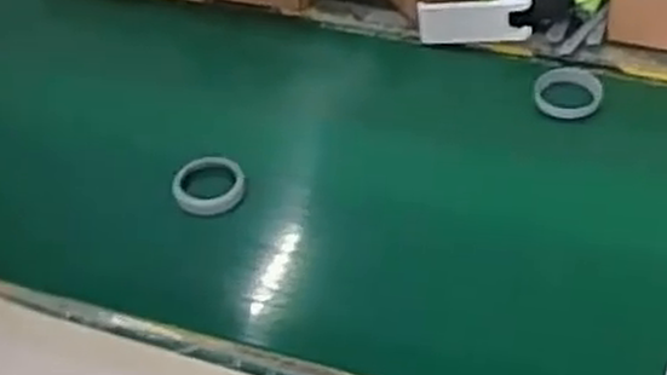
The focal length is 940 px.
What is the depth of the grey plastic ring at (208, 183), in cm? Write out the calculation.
Edge pixels: (170, 187), (246, 187)
True size ≈ 6.4 cm
Size in the image = 246 − 170 = 76 px
Distance from the camera = focal length × true size / size in the image = 940 × 6.4 / 76 = 79.2 cm
